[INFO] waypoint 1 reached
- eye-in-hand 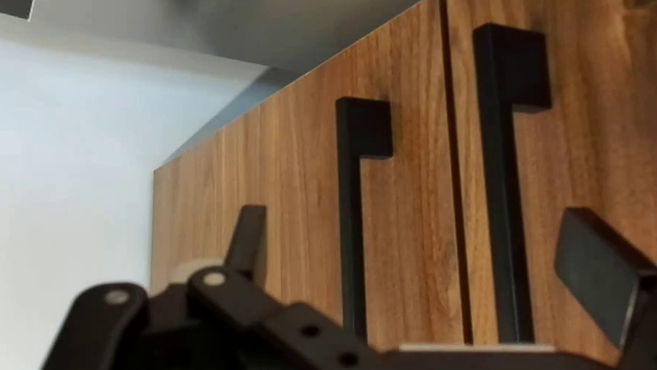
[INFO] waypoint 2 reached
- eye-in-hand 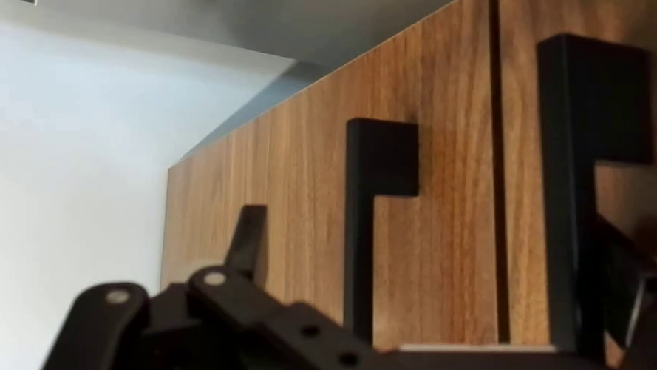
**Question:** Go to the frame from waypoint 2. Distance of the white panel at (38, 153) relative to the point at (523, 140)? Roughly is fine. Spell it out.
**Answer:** Twenty-five inches

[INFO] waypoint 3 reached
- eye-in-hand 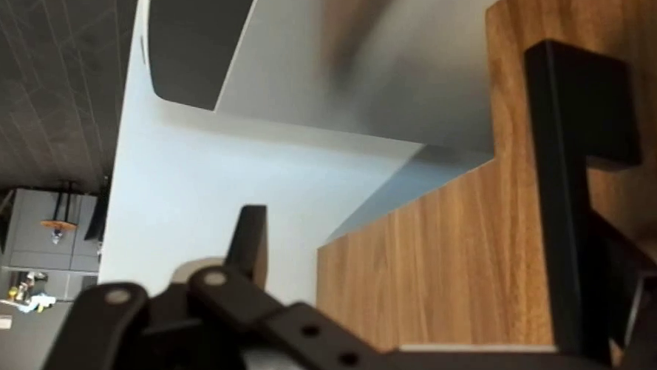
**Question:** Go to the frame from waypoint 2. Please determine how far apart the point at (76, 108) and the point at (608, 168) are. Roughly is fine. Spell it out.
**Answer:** Twenty-seven inches

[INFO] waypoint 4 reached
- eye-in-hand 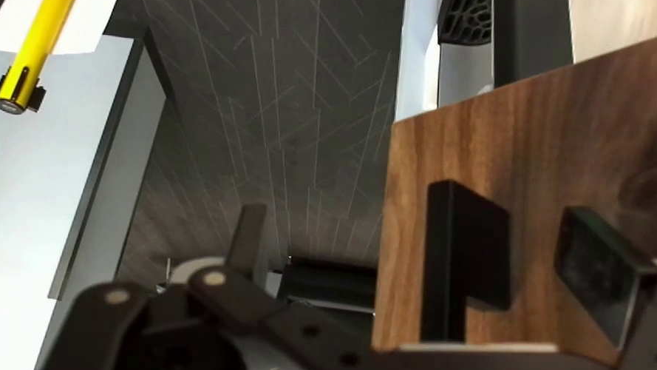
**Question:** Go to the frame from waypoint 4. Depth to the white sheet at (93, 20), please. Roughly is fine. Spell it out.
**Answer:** Fifty-three inches

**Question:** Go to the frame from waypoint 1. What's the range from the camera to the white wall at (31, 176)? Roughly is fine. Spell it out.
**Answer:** Twenty-eight inches

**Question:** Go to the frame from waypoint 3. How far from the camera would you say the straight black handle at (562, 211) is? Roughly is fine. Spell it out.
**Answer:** Six inches

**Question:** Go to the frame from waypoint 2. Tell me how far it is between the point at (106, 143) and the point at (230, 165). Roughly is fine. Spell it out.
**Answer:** Twelve inches

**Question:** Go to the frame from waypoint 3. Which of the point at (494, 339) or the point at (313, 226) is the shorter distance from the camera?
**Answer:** The point at (494, 339)

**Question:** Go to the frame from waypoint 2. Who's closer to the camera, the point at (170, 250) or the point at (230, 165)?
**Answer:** The point at (230, 165)

